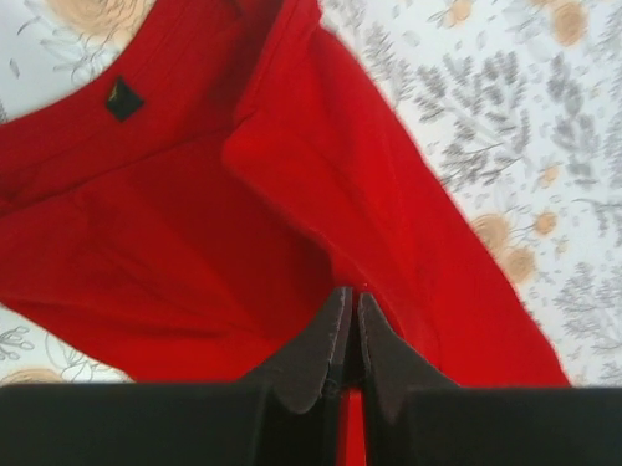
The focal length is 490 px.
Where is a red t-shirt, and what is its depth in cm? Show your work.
Pixel: (173, 237)
Endpoints: (88, 354), (412, 144)
Size in the image = √((412 - 88)² + (354 - 144)²) = 386 px
Physical size ≈ 22.3 cm
Distance = focal length · physical size / size in the image = 490 · 22.3 / 386 = 28.3 cm
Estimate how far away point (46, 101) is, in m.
0.234
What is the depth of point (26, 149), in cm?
23.2
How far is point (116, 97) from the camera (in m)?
0.241
